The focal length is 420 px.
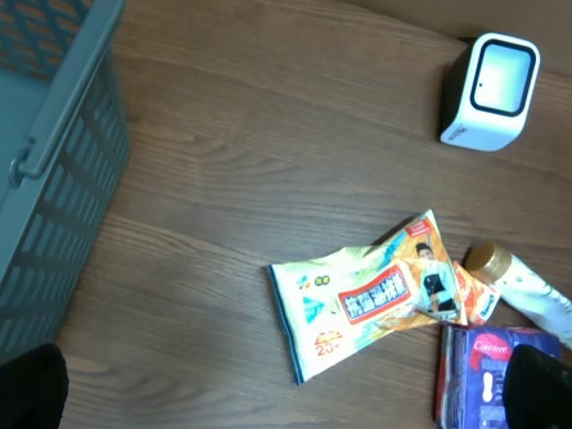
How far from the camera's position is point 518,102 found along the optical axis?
20.39 inches

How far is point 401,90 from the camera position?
1.887 feet

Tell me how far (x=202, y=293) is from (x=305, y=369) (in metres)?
0.145

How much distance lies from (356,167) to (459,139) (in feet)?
0.471

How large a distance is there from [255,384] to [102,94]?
1.128ft

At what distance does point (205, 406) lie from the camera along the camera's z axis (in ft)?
1.509

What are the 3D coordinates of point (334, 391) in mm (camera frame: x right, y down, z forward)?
(57, 207, 486)

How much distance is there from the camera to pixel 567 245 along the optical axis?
57.1 centimetres

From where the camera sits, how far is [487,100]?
1.684 ft

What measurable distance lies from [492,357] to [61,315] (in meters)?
0.464

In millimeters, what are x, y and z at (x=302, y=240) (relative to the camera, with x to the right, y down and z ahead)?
(20, 32, 514)

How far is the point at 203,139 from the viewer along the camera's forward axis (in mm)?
518

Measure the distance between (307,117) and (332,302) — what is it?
23.9cm

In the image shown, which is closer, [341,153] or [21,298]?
[21,298]

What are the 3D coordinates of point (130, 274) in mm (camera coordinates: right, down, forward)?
(-178, 69, 473)

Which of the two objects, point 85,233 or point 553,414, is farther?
point 85,233

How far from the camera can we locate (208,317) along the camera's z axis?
0.478 metres

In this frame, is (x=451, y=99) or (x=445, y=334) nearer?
(x=445, y=334)

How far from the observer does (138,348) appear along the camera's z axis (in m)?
0.460

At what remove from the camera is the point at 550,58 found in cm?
60.1

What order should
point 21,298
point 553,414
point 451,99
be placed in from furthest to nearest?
point 451,99 > point 21,298 > point 553,414

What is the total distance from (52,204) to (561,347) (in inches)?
22.55

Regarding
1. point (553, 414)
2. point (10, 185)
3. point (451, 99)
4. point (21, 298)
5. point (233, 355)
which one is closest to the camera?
point (553, 414)
